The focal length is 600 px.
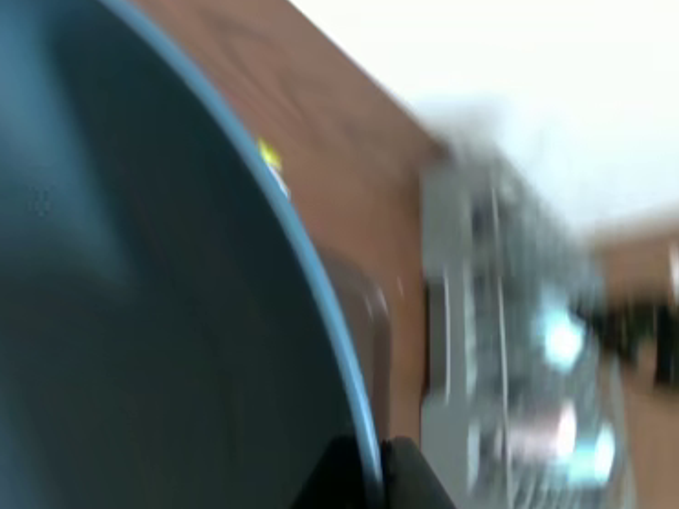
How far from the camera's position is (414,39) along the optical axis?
0.700 metres

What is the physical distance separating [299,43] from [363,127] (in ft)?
0.411

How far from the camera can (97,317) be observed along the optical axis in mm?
131

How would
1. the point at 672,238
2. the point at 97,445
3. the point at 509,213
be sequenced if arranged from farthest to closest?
the point at 672,238, the point at 509,213, the point at 97,445

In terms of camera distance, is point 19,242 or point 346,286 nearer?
point 19,242

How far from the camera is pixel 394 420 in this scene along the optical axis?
631 millimetres

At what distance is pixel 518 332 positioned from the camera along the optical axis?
31.88 inches

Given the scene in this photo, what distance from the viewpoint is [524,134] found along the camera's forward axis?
2.845 ft

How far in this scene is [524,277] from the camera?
0.830 metres

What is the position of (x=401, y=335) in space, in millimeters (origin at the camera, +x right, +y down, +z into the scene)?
(72, 93, 679)

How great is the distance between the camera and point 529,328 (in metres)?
0.819

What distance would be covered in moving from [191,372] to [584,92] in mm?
782

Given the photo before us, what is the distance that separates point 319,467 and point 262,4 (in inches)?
23.76

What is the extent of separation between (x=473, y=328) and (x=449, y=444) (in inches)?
5.17

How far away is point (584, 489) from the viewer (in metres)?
0.827

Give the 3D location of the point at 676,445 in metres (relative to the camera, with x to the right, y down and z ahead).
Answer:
(0.564, 0.320, 0.963)

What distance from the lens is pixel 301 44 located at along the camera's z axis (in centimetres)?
64.7

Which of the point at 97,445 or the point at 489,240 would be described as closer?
the point at 97,445

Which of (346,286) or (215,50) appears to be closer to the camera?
(215,50)

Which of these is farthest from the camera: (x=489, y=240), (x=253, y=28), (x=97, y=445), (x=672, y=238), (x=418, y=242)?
(x=672, y=238)

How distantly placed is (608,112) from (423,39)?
0.998ft

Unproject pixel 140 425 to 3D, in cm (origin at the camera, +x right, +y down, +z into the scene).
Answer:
(-4.3, 3.7, 12.9)

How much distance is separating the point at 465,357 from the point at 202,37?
0.430 meters
